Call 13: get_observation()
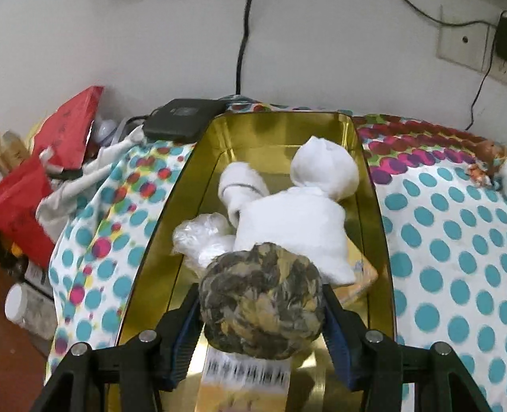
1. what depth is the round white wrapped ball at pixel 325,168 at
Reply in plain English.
Close to 19.8 cm.
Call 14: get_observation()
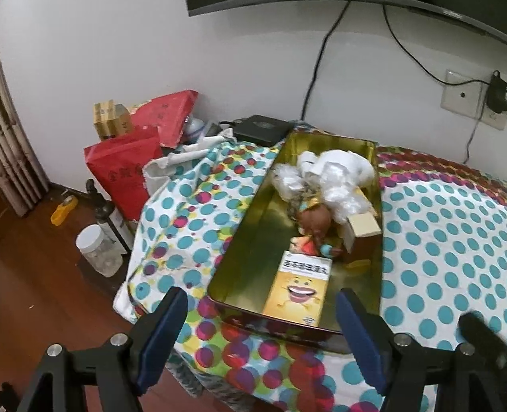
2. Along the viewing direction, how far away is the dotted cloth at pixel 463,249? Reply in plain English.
The depth is 25.2 cm.
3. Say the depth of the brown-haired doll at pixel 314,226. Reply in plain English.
Roughly 24.6 cm from the viewpoint.
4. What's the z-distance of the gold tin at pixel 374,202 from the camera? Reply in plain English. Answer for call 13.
The depth is 15.3 cm.
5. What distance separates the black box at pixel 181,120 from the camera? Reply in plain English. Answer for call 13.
The black box at pixel 181,120 sits about 33.8 cm away.
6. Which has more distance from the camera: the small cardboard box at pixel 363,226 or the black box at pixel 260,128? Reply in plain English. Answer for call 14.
The black box is further.
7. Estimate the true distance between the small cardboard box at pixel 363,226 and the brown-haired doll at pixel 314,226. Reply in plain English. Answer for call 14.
About 5.0 cm, straight-line.
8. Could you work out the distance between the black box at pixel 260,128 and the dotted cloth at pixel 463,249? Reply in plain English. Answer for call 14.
It's about 45.1 cm.
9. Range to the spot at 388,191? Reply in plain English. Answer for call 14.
Close to 36.2 cm.
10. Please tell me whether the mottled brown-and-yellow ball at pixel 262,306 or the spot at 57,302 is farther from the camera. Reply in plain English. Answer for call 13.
Farther: the spot at 57,302
